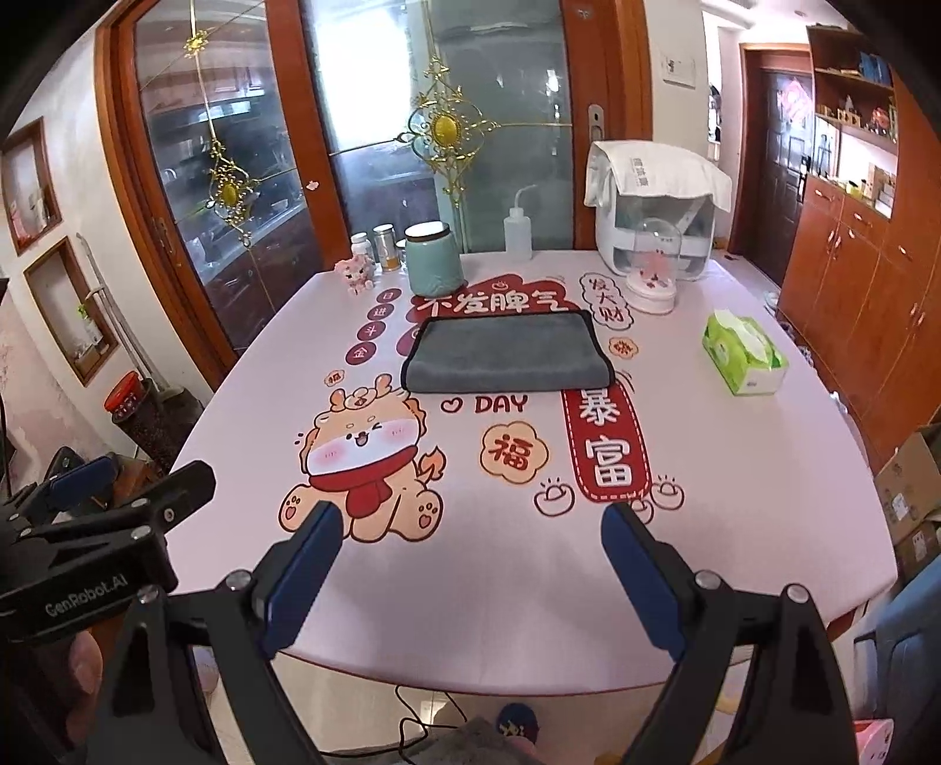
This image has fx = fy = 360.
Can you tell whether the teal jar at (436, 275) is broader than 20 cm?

No.

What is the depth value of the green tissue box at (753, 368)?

Approx. 39.8 cm.

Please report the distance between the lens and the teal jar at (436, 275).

Approx. 66.6 cm.

